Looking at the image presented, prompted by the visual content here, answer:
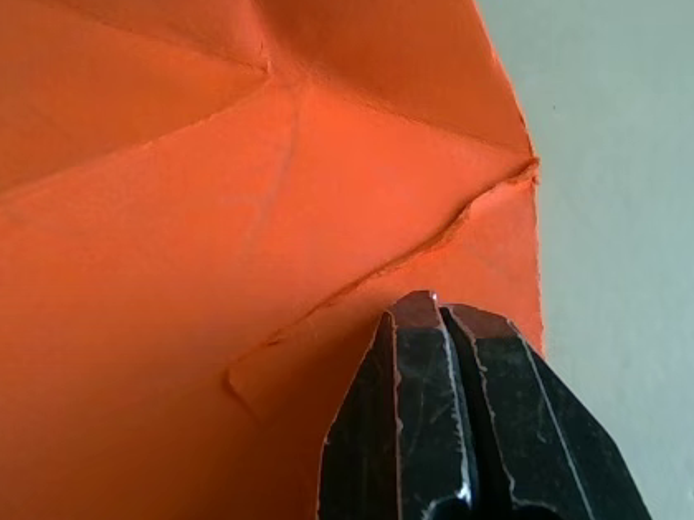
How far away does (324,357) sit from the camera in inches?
3.99

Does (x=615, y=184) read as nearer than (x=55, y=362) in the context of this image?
No

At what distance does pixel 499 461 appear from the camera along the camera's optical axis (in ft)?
0.199

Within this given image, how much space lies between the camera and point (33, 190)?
10.3 cm

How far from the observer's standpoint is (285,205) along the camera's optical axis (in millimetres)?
113

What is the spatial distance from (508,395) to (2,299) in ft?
0.236

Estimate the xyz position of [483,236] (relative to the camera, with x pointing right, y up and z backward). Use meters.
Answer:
(0.026, 0.004, -0.118)

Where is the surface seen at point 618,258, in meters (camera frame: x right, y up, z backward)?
(0.056, 0.000, -0.129)

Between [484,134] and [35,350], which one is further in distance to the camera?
[484,134]

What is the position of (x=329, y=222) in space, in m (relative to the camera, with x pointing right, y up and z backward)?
(-0.003, 0.007, -0.114)

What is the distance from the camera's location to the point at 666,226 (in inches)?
5.33

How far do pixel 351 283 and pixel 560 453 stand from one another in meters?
0.053

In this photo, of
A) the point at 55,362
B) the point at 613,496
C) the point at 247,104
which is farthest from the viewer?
the point at 247,104

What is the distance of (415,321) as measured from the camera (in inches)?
3.17

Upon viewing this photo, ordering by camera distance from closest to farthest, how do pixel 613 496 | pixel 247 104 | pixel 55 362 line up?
pixel 613 496, pixel 55 362, pixel 247 104

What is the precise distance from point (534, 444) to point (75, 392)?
0.063 metres

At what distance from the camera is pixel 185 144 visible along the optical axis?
0.376 feet

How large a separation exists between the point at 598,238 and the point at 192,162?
0.082 m

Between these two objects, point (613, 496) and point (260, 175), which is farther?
point (260, 175)

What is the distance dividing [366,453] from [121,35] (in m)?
0.097

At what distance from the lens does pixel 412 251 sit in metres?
0.114

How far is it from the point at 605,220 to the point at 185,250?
0.086m

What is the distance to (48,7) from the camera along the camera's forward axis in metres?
0.123
